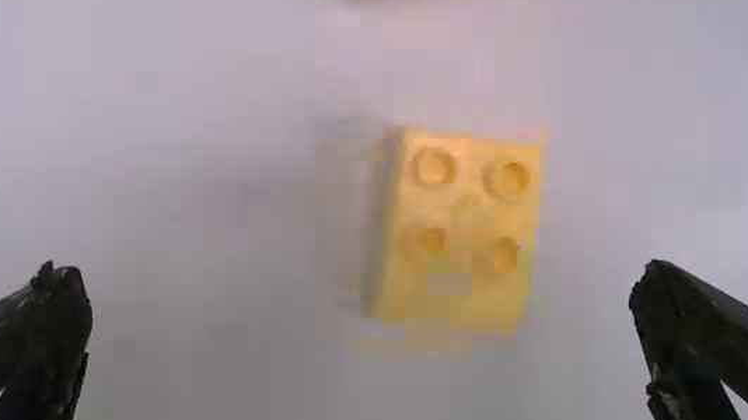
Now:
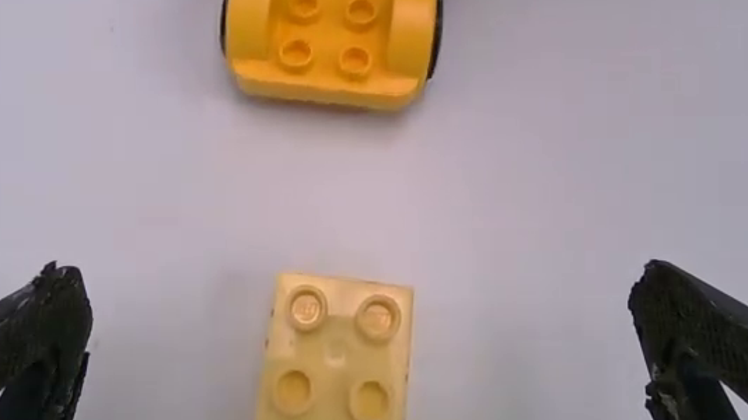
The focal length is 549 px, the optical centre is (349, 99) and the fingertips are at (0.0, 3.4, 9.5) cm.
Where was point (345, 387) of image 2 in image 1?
[476, 243]
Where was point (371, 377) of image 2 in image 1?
[502, 233]
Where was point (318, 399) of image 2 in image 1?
[449, 255]
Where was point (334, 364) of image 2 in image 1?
[464, 222]
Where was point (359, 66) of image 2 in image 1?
out of view
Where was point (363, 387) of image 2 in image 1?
[494, 242]
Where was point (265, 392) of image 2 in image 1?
[396, 247]
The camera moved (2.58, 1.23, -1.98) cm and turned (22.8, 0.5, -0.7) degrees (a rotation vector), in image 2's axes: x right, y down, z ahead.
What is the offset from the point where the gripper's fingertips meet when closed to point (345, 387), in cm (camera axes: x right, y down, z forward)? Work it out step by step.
In image 1: (476, 243)
Lens distortion: small
Corrected for the turn = (476, 243) rotated by (-22.8, -0.5, 0.7) degrees = (494, 522)
Parallax in x = 494 - 345 = 149 px
Pixels from centre = 494 - 349 = 145 px
Depth = (focal length * move right - pixels from centre * move ahead) / parallax = (549 * 2.58 - 145 * (-1.98)) / 149 = (1416.42 - (-287.1)) / 149 = 1703.52 / 149 = 11.4 cm
Right of the camera = (x - centre x) * depth / focal length = (345 - 349) * 11.4 / 549 = -0.1 cm
Down from the camera = (y - centre y) * depth / focal length = (387 - 99) * 11.4 / 549 = 6.0 cm
From the fingertips = (right, down, depth) - fingertips = (-0.1, 6.0, 11.4) - (0.0, 3.4, 9.5) = (-0.1, 2.6, 1.9) cm
Is that point where the fingertips would close? no
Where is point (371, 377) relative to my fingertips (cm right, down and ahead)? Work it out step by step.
In image 1: (502, 233)
Lens distortion: small
Corrected for the turn = (502, 233) rotated by (-22.8, -0.5, 0.7) degrees = (525, 507)
Parallax in x = 525 - 371 = 154 px
Pixels from centre = 525 - 349 = 176 px
Depth = (focal length * move right - pixels from centre * move ahead) / parallax = (549 * 2.58 - 176 * (-1.98)) / 154 = (1416.42 - (-348.48)) / 154 = 1764.9 / 154 = 11.5 cm
Right of the camera = (x - centre x) * depth / focal length = (371 - 349) * 11.5 / 549 = 0.5 cm
Down from the camera = (y - centre y) * depth / focal length = (377 - 99) * 11.5 / 549 = 5.8 cm
From the fingertips = (right, down, depth) - fingertips = (0.5, 5.8, 11.5) - (0.0, 3.4, 9.5) = (0.5, 2.4, 2.0) cm
Is that point where the fingertips would close? no
